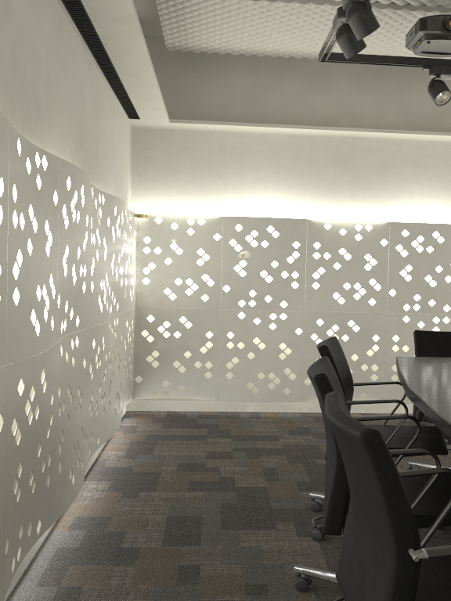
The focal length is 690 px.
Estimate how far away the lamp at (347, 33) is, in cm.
274.6
